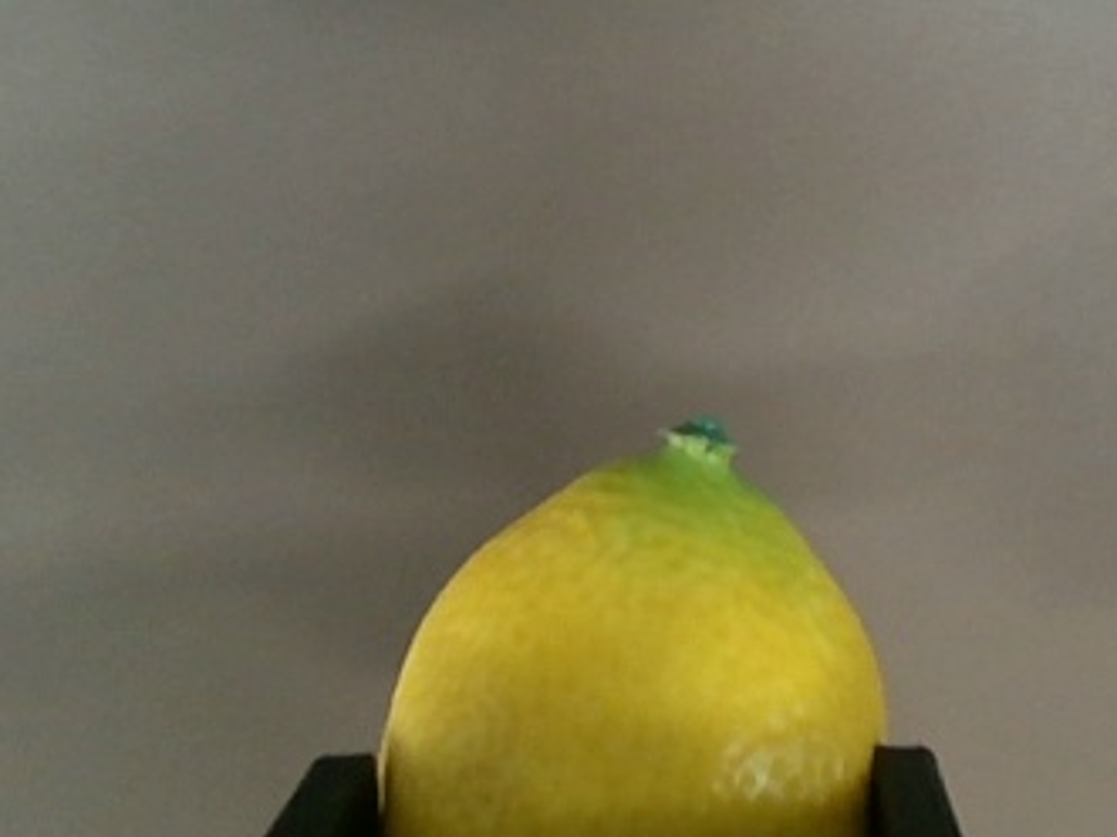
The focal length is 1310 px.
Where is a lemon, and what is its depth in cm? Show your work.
Pixel: (639, 693)
Opposite edges: (381, 764), (866, 793)
Apparent size = sqrt((866 - 381)^2 + (793 - 764)^2) = 486 px
Real size: about 5.3 cm
Depth = focal length * real size / apparent size = 1310 * 5.3 / 486 = 14.3 cm
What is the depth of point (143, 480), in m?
0.30
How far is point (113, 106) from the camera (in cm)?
26.2
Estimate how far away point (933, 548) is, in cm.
28.3
